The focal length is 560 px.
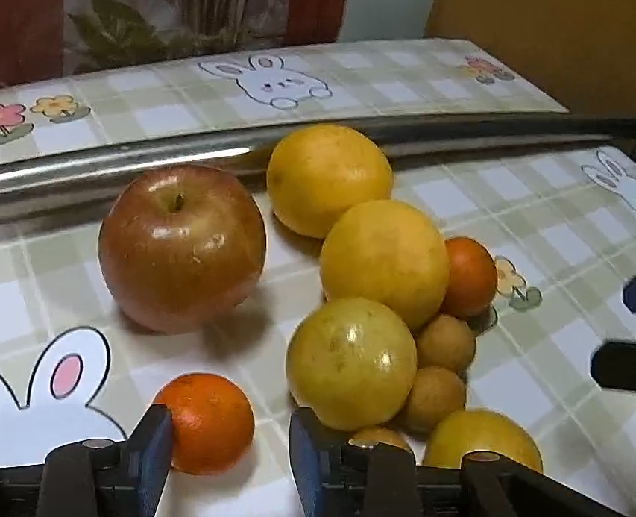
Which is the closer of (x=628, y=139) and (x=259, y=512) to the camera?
(x=259, y=512)

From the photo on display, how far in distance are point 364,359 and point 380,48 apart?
1.336 ft

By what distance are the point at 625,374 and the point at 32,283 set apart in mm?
240

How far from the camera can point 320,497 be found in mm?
102

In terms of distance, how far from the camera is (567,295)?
30.4 cm

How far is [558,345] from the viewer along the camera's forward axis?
0.272m

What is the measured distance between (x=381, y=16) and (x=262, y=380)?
0.973m

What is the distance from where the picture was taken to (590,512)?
0.075 m

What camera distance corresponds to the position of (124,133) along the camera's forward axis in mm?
315

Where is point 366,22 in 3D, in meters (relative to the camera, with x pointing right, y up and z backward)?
(0.105, 0.454, -1.013)

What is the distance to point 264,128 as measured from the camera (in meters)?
0.292

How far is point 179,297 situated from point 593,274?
0.265 meters

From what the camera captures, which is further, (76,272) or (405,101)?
(405,101)

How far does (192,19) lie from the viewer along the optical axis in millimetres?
597

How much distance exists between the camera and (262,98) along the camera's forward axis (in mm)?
381

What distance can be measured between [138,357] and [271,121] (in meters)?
0.203

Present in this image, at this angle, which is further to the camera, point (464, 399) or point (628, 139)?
point (628, 139)

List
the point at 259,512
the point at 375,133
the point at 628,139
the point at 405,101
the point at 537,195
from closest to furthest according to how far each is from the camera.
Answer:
the point at 259,512 < the point at 375,133 < the point at 537,195 < the point at 405,101 < the point at 628,139

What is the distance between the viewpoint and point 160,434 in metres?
0.124

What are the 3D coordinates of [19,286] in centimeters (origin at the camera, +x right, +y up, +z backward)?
(-12.6, -1.1, -21.3)

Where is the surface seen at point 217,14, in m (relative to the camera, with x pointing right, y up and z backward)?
(-0.111, 0.291, -0.611)

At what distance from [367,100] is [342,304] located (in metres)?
0.261

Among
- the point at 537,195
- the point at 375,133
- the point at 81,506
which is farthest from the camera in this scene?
the point at 537,195
